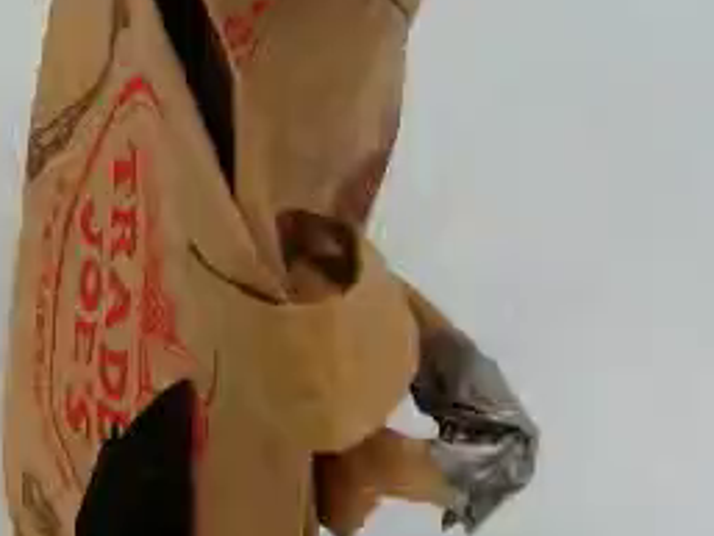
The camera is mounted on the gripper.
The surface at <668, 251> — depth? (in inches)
about 34.8 inches

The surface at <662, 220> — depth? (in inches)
about 34.5 inches

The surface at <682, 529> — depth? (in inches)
about 36.5 inches

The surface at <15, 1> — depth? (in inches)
about 24.8 inches

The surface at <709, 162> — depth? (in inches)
about 35.0 inches

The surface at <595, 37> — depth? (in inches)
about 32.6 inches

